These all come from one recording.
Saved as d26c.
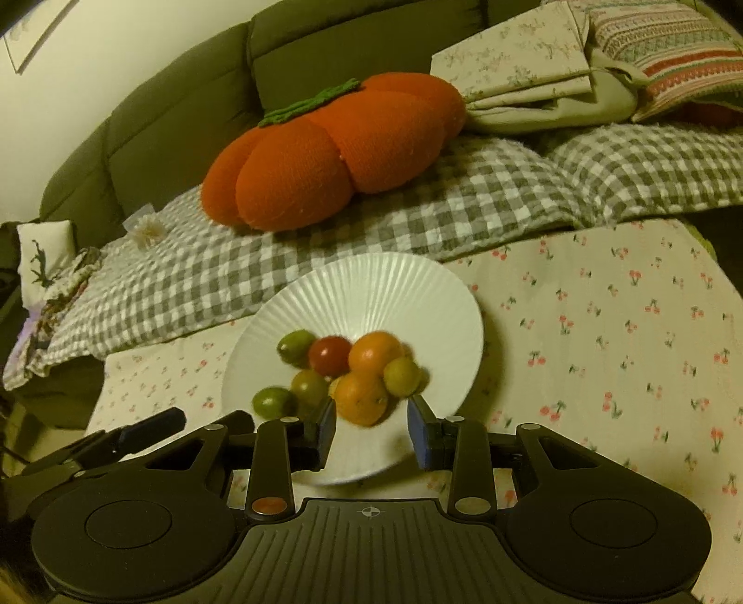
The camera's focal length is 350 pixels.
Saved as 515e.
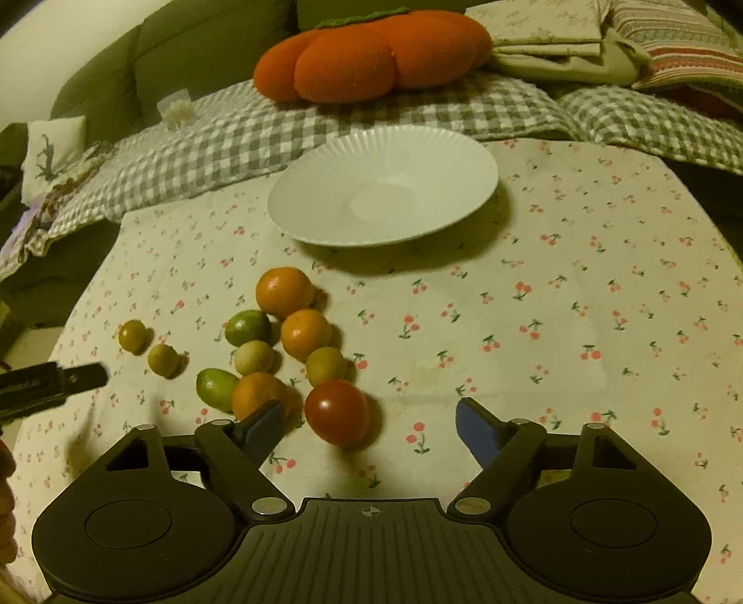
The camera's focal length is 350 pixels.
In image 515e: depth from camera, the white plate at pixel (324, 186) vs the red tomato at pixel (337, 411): farther
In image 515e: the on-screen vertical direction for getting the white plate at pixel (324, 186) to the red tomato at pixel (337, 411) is down
